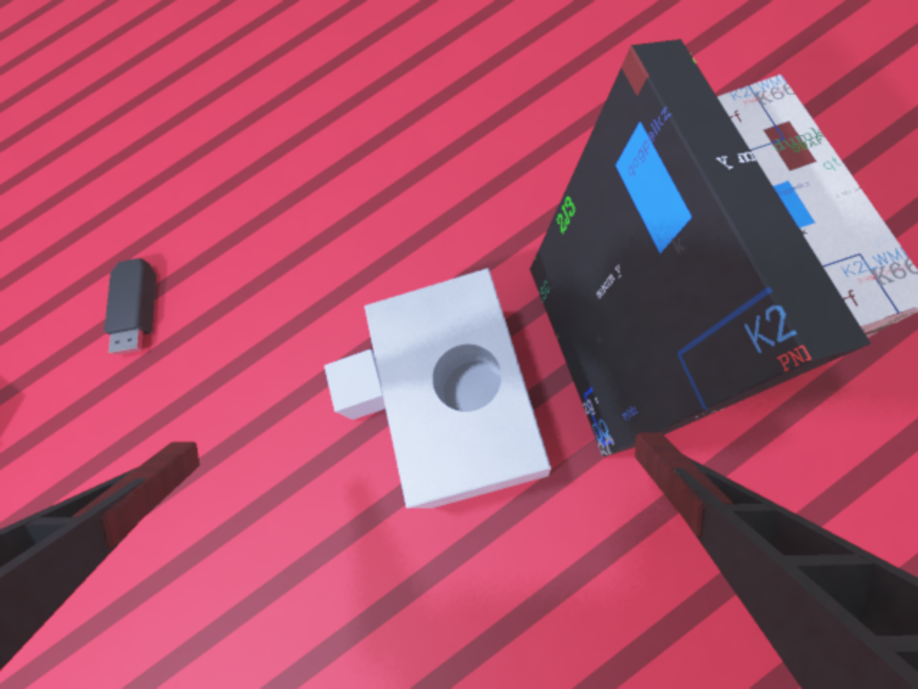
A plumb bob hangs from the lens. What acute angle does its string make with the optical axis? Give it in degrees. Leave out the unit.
20

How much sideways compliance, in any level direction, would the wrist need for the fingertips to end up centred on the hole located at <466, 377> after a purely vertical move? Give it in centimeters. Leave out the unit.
2.8

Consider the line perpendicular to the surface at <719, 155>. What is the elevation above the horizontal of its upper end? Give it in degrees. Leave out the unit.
75

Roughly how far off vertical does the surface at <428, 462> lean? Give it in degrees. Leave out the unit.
90

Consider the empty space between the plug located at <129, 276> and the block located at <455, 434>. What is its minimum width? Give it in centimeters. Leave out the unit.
11.7

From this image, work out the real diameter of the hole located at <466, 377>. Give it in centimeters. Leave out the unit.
2.3

